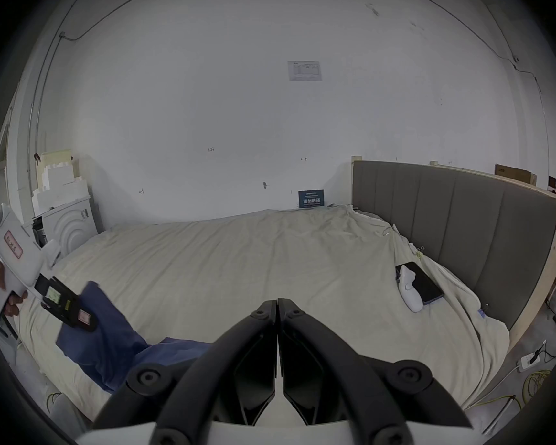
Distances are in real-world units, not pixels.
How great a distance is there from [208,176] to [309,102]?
0.838 m

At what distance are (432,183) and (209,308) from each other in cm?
73.1

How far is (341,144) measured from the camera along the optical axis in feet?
3.673

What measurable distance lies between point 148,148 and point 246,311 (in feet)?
4.380

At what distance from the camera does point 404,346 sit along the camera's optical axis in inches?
9.69

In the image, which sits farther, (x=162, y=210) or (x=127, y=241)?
(x=162, y=210)

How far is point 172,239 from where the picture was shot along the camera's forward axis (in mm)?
860

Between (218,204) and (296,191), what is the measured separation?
0.541 metres

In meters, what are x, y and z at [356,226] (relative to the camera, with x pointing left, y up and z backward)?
(-0.351, -0.018, -0.773)

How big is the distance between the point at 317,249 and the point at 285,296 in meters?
0.248

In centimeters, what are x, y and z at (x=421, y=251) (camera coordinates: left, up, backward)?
(-46.4, -9.3, -47.2)

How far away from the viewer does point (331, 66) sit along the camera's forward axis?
93.0 cm

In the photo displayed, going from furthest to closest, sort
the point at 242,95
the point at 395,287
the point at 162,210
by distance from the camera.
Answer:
1. the point at 162,210
2. the point at 242,95
3. the point at 395,287

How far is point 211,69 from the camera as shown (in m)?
0.913

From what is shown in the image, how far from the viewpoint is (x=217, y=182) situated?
117.6 cm

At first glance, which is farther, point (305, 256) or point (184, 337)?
point (305, 256)

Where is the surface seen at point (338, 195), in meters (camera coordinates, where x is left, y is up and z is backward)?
(-0.423, 0.191, -1.230)

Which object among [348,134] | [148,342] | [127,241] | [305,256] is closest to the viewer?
[148,342]

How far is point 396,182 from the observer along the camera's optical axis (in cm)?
62.5

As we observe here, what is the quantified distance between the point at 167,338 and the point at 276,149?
3.673 ft

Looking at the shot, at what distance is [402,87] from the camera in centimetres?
94.7

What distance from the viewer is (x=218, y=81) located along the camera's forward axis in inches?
37.46

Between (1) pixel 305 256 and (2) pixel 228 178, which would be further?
(2) pixel 228 178
